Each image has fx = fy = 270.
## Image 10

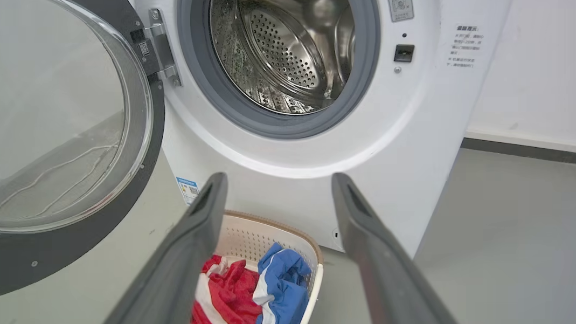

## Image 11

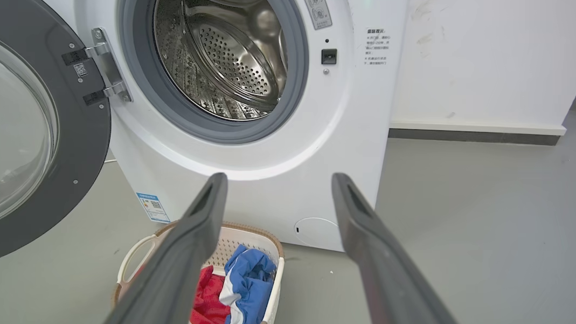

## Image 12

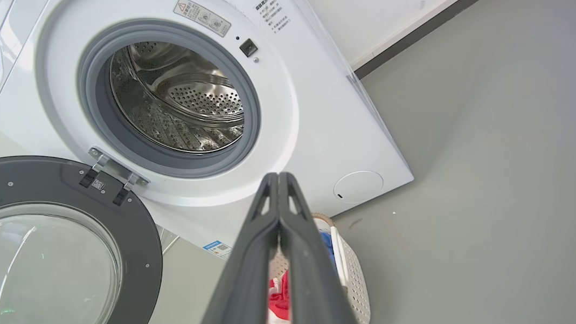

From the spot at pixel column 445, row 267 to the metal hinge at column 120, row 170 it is 707mm.
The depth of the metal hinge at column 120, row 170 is 587mm.
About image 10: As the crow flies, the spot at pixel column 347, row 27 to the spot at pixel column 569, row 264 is 771mm.
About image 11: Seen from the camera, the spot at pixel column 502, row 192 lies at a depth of 814mm.
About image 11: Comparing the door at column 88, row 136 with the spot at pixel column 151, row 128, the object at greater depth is the spot at pixel column 151, row 128.
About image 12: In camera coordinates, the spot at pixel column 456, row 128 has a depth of 680mm.
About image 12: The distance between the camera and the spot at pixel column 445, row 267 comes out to 510mm.
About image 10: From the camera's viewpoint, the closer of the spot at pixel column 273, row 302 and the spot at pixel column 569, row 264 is the spot at pixel column 273, row 302.
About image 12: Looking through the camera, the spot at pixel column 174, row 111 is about 896mm away.
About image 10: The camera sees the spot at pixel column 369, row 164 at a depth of 460mm.
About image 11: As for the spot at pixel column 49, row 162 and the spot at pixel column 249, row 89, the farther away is the spot at pixel column 249, row 89.
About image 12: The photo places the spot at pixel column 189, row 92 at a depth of 865mm.
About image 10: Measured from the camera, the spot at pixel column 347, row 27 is 689mm away.
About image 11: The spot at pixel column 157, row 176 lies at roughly 630mm from the camera.
